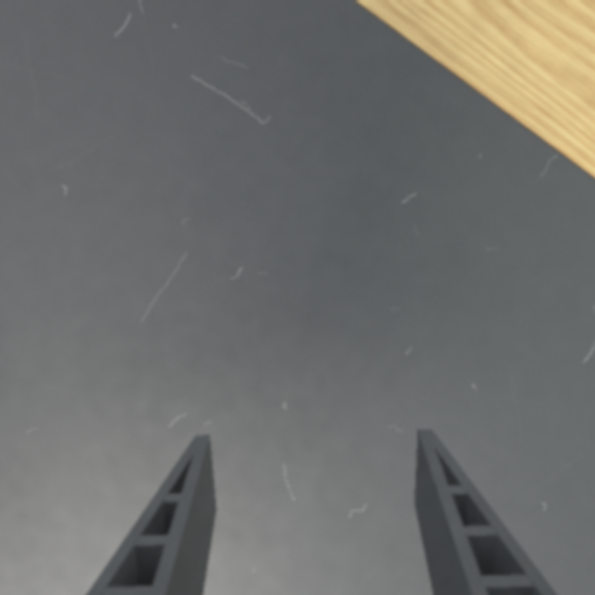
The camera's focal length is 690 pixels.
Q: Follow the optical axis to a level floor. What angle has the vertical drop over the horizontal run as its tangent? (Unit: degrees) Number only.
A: 83
